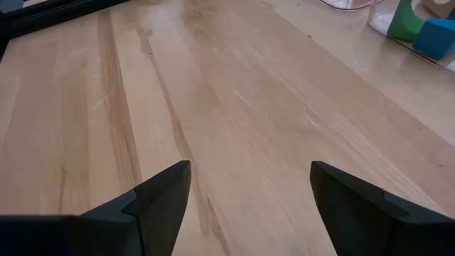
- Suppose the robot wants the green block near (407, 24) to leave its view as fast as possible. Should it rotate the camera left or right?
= left
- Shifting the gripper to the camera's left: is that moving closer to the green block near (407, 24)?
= no
